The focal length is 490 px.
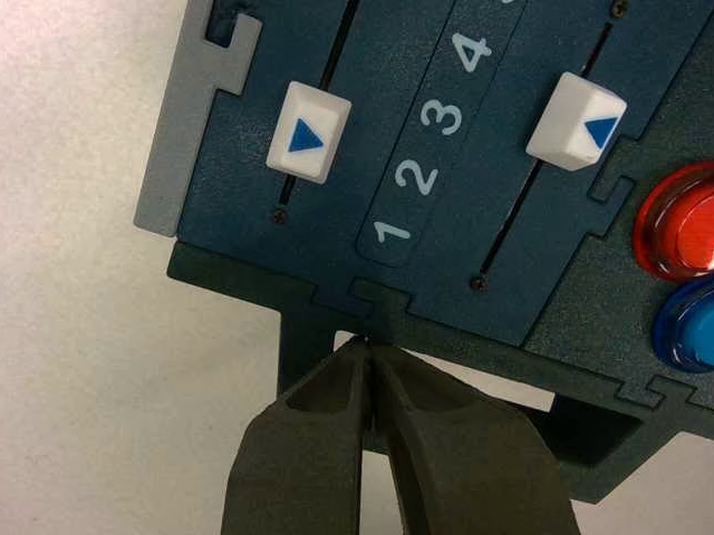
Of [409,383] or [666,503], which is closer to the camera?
[409,383]

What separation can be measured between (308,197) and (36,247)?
14.7cm

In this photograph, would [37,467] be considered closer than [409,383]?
No

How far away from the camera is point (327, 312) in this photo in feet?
0.419

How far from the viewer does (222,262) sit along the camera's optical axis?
11.9 centimetres

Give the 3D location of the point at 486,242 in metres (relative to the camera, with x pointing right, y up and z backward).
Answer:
(0.033, 0.006, -0.126)

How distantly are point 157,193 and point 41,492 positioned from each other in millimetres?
221

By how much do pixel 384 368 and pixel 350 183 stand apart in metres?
0.044

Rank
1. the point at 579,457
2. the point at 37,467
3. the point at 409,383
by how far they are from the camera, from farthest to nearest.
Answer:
the point at 37,467
the point at 579,457
the point at 409,383

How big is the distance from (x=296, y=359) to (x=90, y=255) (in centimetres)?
12.2

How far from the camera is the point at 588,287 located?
135 mm

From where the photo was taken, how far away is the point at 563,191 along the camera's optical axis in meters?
0.124

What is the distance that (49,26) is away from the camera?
16.8cm

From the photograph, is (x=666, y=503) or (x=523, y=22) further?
(x=666, y=503)

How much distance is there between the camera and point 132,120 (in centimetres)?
18.4

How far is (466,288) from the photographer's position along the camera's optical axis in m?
0.130

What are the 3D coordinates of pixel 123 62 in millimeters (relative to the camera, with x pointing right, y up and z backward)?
(-87, 77, -176)

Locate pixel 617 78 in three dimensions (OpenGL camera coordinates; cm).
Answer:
(6.1, 4.4, -11.5)

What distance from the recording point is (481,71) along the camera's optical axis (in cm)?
11.0

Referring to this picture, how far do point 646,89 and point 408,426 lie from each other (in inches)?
3.82

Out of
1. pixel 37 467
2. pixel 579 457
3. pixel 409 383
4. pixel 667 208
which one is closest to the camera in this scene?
pixel 409 383

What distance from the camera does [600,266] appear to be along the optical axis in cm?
13.4

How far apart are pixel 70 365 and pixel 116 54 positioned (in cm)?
13.9
